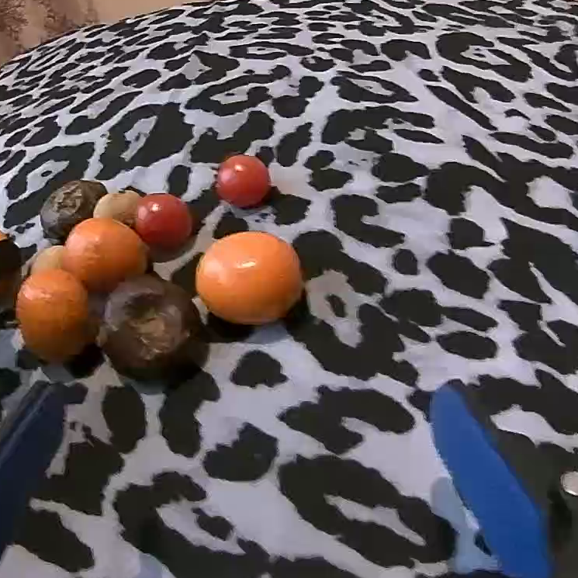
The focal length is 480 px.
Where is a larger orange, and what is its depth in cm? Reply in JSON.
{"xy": [53, 301], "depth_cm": 18.4}
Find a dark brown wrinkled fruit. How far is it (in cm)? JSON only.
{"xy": [152, 322], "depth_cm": 18.0}
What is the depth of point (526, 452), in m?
0.077
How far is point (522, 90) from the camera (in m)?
0.264
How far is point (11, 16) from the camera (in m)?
0.867
